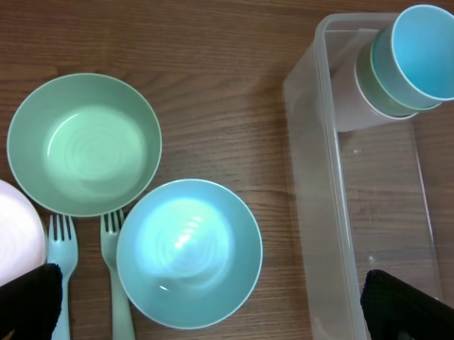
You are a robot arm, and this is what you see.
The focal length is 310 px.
Input: How far is the fingertip position from the blue cup near column 424, row 47? Tell me briefly.
Output: Around 268 millimeters, I'd say.
Input: How far is the fingertip position from the green bowl near column 85, row 138? Tell me briefly.
Output: Around 239 millimeters, I'd say.
Input: How far is the fingertip position from the container near column 403, row 203? Tell me briefly.
Output: Around 333 millimeters, I'd say.
